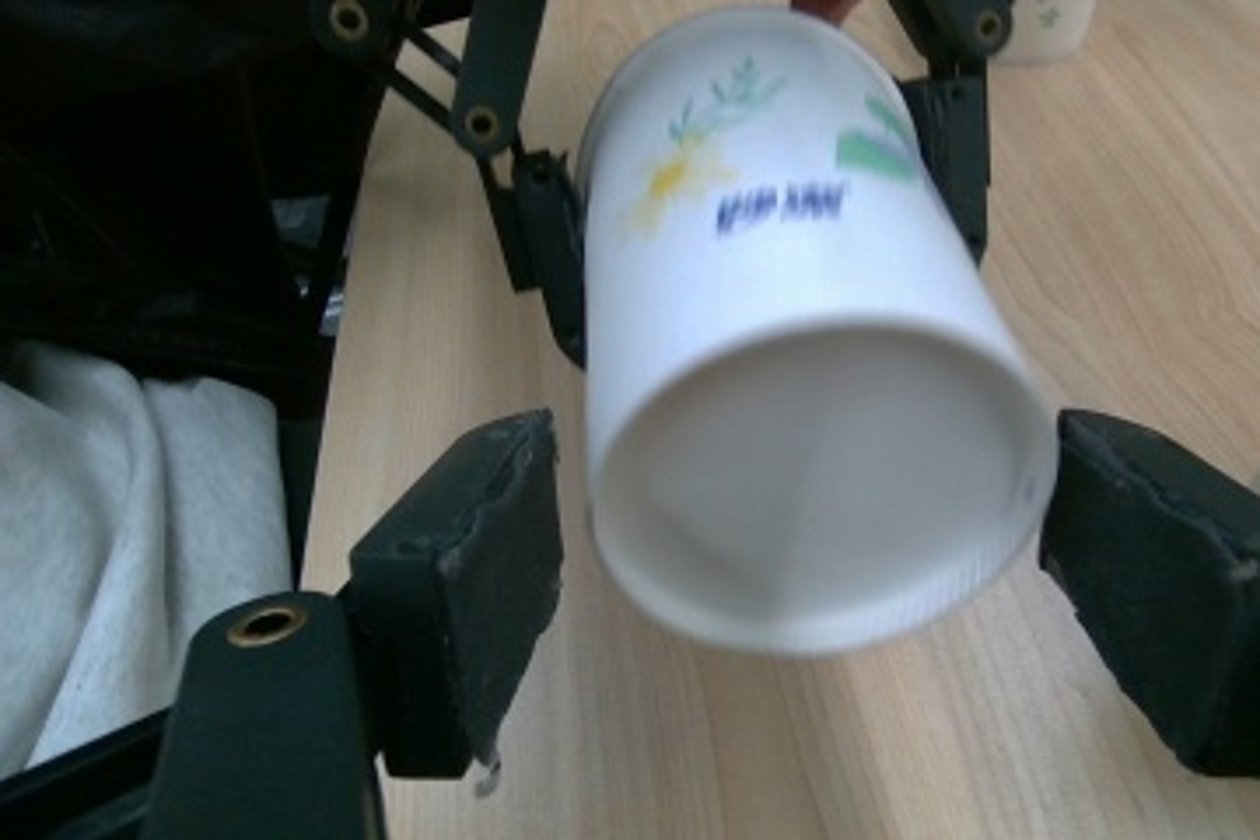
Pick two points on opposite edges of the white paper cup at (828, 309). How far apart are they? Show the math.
Physical size: about 4.3 cm
Opposite edges: (588, 422), (962, 247)
Size in the image = sqrt((962 - 588)^2 + (422 - 247)^2) = 413 px
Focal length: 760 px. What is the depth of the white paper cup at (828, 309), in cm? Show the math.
Depth = focal length * physical size / size in the image = 760 * 4.3 / 413 = 7.9 cm
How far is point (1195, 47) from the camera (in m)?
0.32
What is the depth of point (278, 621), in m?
0.07
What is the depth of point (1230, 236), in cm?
25.7
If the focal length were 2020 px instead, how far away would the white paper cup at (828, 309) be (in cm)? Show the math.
Depth = focal length * physical size / size in the image = 2020 * 4.3 / 413 = 21.0 cm
